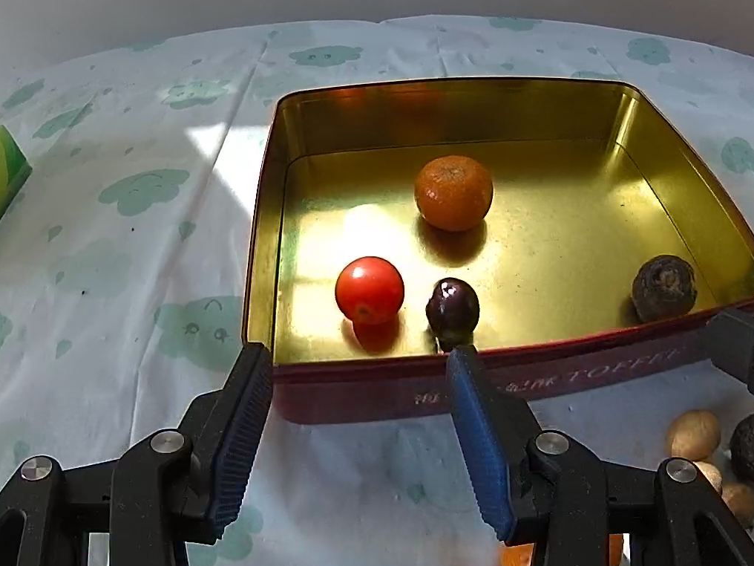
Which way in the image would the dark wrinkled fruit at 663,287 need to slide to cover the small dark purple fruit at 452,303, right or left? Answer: Left.
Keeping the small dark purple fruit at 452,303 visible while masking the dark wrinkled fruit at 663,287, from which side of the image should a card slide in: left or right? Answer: Right.
